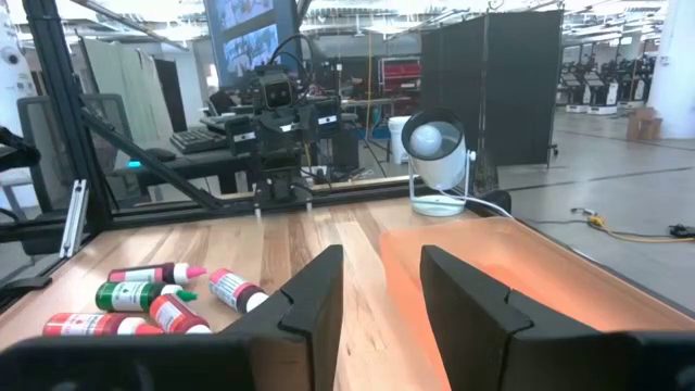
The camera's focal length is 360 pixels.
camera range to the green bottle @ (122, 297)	41.0 centimeters
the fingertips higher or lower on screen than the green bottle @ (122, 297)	higher
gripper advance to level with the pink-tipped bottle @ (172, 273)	29.5 centimeters
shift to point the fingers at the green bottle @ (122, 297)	left 27.6 centimeters, then down 19.6 centimeters
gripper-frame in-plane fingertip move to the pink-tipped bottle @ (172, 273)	left 23.9 centimeters, then down 19.4 centimeters
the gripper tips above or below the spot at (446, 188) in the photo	below
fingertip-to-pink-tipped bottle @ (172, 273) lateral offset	left 23.9 centimeters
